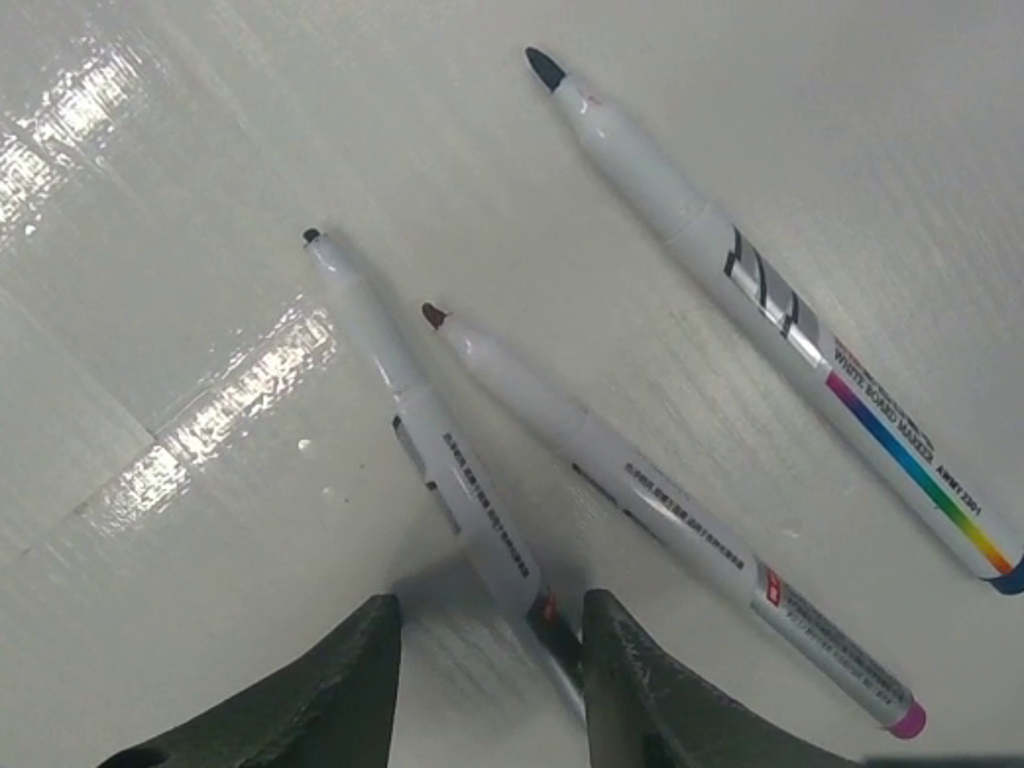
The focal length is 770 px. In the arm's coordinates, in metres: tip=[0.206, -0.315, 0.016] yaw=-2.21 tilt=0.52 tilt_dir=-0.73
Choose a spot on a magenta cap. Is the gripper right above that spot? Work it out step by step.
Magenta cap: at (909, 727)
Spot straight below the gripper: (490, 604)
Gap right in the picture ≈ 0.092 m
Gap up in the picture ≈ -0.033 m
Picture right, in the arm's axes = (cos(yaw), sin(yaw)) = (cos(-2.21), sin(-2.21)) = (-0.597, -0.803)
Picture up, in the arm's axes = (-sin(yaw), cos(yaw)) = (0.803, -0.597)
Move = gap right * picture right + gap up * picture up = 0.092 * (-0.597, -0.803) + (-0.033) * (0.803, -0.597) = (-0.081, -0.054) m
New position = tip + move = (0.206, -0.315) + (-0.081, -0.054) = (0.125, -0.369) m
Length of the move = sqrt((-0.081)^2 + (-0.054)^2) = 0.097 m
Lined up (within 0.02 m)? 0.097 >= 0.02, so no
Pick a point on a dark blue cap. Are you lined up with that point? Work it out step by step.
Dark blue cap: at (1023, 578)
Spot straight below the gripper: (490, 604)
Gap right in the picture ≈ 0.104 m
Gap up in the picture ≈ 0.006 m
Picture right, in the arm's axes = (cos(yaw), sin(yaw)) = (cos(-2.21), sin(-2.21)) = (-0.597, -0.803)
Picture up, in the arm's axes = (-sin(yaw), cos(yaw)) = (0.803, -0.597)
Move = gap right * picture right + gap up * picture up = 0.104 * (-0.597, -0.803) + 0.006 * (0.803, -0.597) = (-0.057, -0.087) m
New position = tip + move = (0.206, -0.315) + (-0.057, -0.087) = (0.149, -0.402) m
Length of the move = sqrt((-0.057)^2 + (-0.087)^2) = 0.104 m
Lined up (within 0.02 m)? 0.104 >= 0.02, so no
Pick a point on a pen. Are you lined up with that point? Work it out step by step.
Pen: at (712, 250)
Spot straight below the gripper: (490, 604)
Gap right in the picture ≈ 0.036 m
Gap up in the picture ≈ 0.067 m
Picture right, in the arm's axes = (cos(yaw), sin(yaw)) = (cos(-2.21), sin(-2.21)) = (-0.597, -0.803)
Picture up, in the arm's axes = (-sin(yaw), cos(yaw)) = (0.803, -0.597)
Move = gap right * picture right + gap up * picture up = 0.036 * (-0.597, -0.803) + 0.067 * (0.803, -0.597) = (0.032, -0.069) m
New position = tip + move = (0.206, -0.315) + (0.032, -0.069) = (0.238, -0.384) m
Length of the move = sqrt(0.032^2 + (-0.069)^2) = 0.076 m
Lined up (within 0.02 m)? 0.076 >= 0.02, so no
